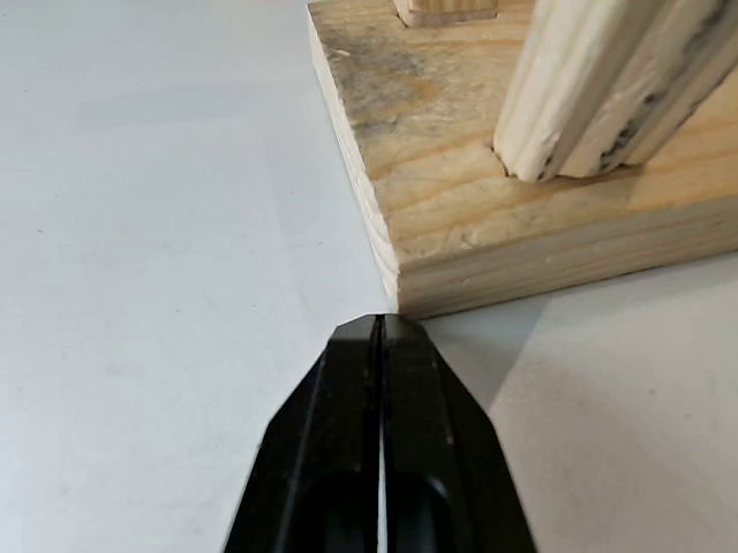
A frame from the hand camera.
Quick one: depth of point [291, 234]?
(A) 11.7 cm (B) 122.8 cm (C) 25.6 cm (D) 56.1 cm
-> A
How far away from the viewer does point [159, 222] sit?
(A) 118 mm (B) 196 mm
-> A
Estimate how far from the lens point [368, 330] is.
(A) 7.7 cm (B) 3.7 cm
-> A
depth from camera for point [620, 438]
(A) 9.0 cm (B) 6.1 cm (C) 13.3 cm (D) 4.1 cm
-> A
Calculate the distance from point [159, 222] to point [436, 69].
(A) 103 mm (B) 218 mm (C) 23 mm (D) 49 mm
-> A
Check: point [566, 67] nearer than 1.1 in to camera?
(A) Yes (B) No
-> B
